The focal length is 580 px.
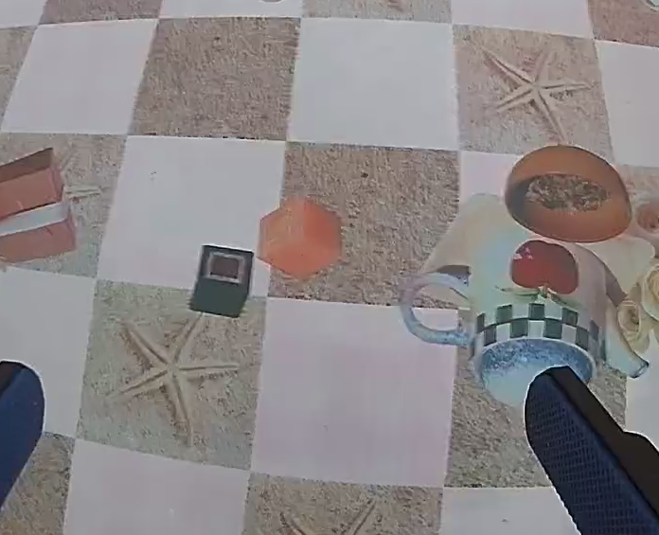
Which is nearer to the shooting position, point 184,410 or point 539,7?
point 184,410

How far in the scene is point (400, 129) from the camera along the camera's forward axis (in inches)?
8.69

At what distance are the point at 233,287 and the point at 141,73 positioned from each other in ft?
0.346

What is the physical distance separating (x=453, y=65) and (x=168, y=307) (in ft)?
0.489

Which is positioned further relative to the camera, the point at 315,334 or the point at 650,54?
the point at 650,54

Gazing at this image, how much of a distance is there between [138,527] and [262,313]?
91mm

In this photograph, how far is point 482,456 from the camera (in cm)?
18.9

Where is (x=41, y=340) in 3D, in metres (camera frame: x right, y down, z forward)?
(-0.110, 0.031, 0.205)

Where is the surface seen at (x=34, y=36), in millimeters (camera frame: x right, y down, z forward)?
(-144, -110, 241)

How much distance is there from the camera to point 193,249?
21.1cm

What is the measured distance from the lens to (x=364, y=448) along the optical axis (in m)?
0.192

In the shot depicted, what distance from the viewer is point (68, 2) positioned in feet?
0.804

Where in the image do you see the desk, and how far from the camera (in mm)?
[365, 60], 229 mm

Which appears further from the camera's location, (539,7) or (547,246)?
(539,7)

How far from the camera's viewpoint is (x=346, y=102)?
224 millimetres

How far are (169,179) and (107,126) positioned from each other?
0.040 metres

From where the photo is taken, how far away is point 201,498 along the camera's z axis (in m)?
0.189

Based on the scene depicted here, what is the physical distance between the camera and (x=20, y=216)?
0.217 meters
